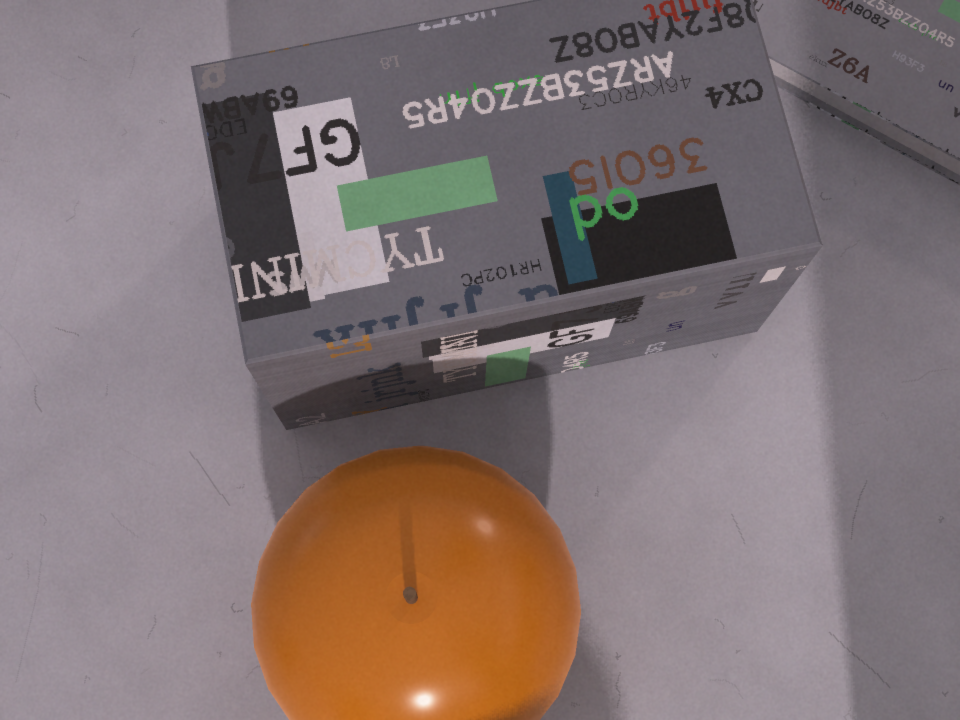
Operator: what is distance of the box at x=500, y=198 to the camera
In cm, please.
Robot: 29.5
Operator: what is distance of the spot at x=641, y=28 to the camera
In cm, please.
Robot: 30.5
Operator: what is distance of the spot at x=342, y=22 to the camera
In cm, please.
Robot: 38.1
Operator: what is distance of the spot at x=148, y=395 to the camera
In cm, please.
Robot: 35.6
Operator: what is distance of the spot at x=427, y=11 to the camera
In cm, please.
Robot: 38.2
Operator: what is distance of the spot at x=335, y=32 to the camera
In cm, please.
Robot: 38.0
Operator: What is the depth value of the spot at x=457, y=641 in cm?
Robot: 28.0
